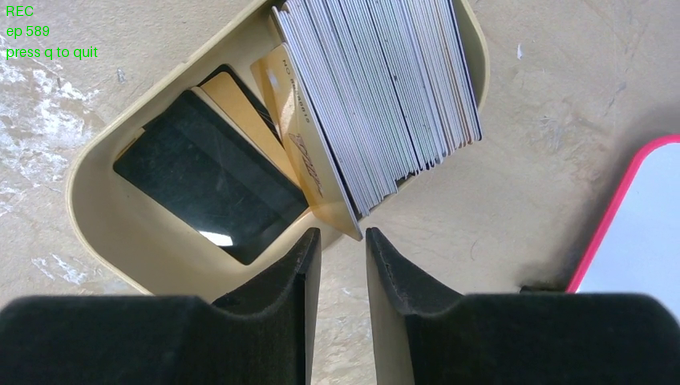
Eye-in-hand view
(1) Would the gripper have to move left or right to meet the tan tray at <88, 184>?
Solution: left
